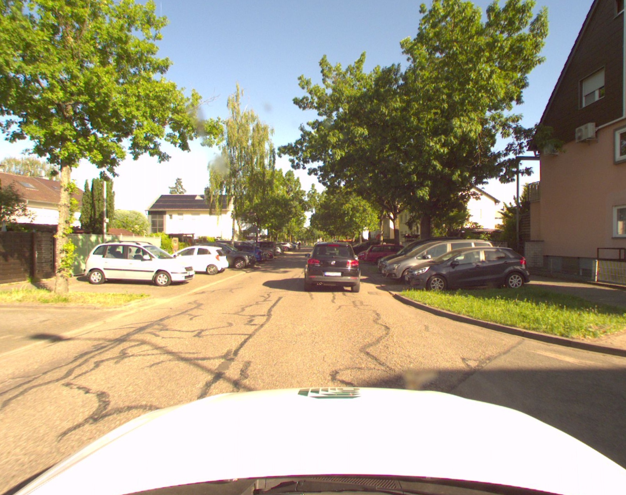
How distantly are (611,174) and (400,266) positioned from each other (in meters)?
9.80

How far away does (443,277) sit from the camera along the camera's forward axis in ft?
40.4

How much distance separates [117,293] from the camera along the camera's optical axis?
42.3 ft

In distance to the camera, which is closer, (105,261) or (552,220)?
(105,261)

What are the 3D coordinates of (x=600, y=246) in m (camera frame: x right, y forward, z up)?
(12.54, 16.02, 0.04)

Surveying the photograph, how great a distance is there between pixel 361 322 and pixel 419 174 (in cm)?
1390

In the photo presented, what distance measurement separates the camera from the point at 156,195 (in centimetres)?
6134

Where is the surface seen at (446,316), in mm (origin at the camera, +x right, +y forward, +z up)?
(2997, 8399, -1534)

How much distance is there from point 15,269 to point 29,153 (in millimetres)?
4888

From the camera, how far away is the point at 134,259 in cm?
1553

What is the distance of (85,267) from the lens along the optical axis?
14676 millimetres

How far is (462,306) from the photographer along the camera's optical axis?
8.61 meters

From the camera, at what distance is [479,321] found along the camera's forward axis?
24.6 ft

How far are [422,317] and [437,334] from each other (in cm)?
155

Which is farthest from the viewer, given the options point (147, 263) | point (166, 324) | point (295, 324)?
point (147, 263)

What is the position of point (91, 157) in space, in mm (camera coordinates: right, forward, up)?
(-5905, 10248, 2377)

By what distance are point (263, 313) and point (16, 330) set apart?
4.71 m

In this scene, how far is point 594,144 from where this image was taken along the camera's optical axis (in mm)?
16305

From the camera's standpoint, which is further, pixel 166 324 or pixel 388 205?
pixel 388 205

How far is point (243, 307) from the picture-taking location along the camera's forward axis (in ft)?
31.3

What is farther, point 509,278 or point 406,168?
point 406,168

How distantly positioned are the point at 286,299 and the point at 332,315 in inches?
110

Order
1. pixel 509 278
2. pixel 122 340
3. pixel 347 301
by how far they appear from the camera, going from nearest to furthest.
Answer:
pixel 122 340
pixel 347 301
pixel 509 278
